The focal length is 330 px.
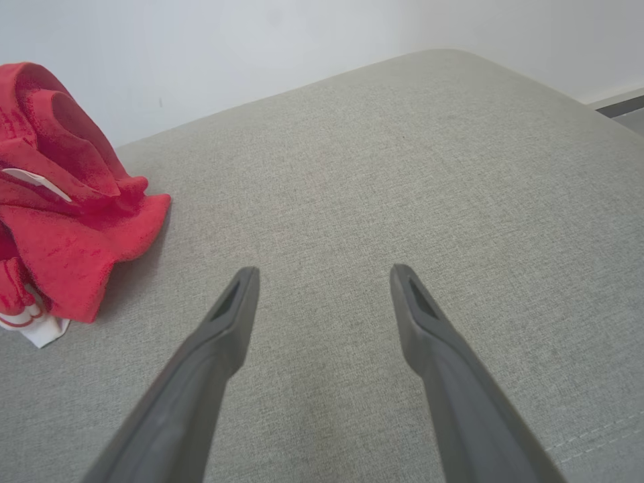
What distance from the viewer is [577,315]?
6.62 inches

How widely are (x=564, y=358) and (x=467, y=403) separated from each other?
0.140 meters

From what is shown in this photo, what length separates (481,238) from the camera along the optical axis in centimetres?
20.8

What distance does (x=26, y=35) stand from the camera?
1.675 ft

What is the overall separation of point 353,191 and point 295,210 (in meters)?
0.048

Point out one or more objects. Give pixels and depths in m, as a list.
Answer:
- garment (21, 195): 0.204 m

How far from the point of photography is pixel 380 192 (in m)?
0.253

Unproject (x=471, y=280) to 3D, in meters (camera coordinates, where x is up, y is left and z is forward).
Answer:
(-0.023, -0.090, 0.192)

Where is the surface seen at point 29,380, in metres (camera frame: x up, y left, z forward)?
(-0.090, 0.190, 0.206)

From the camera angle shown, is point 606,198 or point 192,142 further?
point 192,142

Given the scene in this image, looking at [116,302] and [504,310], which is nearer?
[504,310]

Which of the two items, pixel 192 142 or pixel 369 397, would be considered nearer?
pixel 369 397

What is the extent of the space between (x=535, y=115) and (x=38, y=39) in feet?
2.274

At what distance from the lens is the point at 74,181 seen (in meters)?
0.220

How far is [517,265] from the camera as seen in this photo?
192 millimetres

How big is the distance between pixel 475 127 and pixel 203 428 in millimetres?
310

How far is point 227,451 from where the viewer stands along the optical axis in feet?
0.530

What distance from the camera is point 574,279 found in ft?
0.591
